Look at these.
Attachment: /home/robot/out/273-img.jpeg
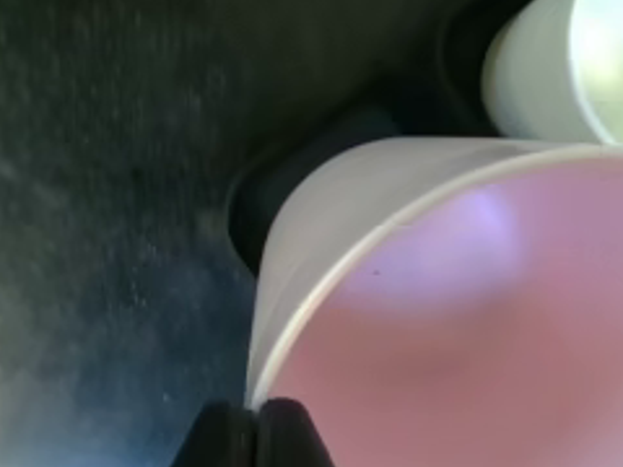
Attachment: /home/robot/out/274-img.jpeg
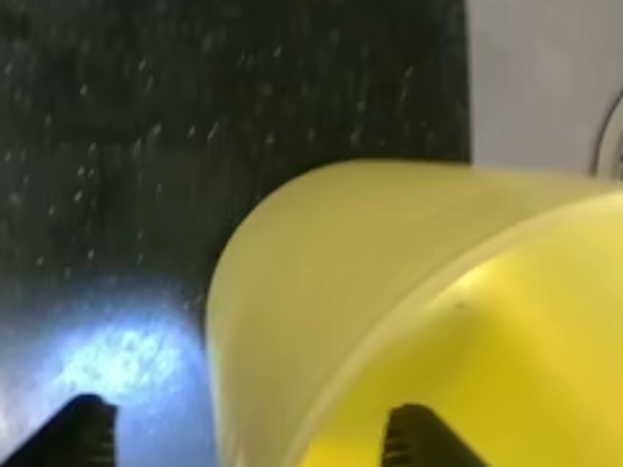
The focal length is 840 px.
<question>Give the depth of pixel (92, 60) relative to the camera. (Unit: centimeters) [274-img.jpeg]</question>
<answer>14.2</answer>
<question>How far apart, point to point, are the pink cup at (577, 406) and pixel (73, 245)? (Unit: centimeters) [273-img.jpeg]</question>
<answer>18.7</answer>
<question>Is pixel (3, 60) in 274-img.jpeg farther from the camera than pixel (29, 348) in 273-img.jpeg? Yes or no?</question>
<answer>No</answer>
